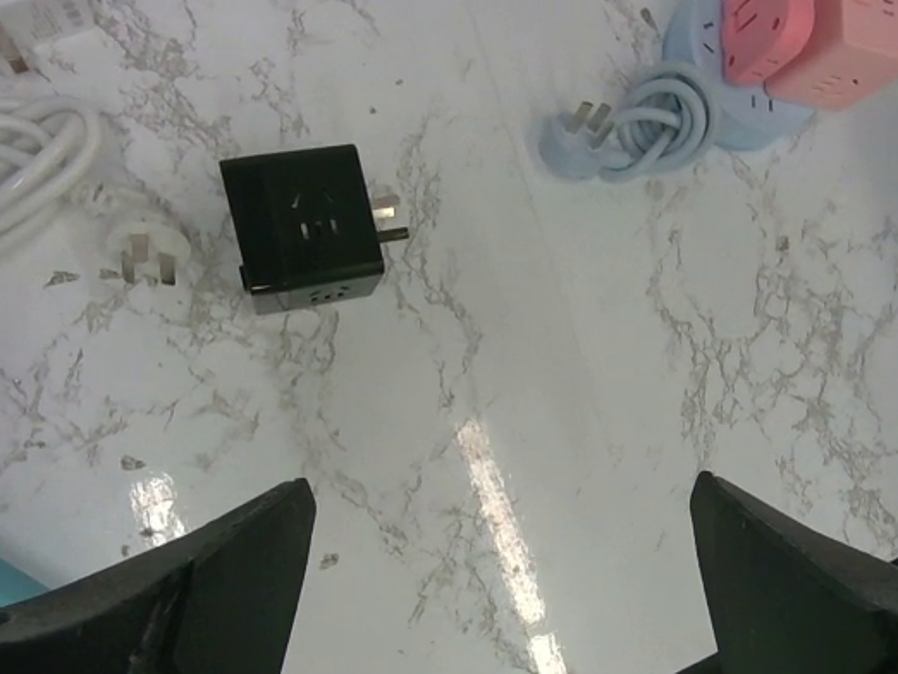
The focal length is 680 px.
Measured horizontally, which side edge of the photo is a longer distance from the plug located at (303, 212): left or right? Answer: right
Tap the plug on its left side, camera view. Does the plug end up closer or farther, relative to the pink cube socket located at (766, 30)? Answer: closer
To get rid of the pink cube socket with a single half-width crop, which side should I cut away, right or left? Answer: right
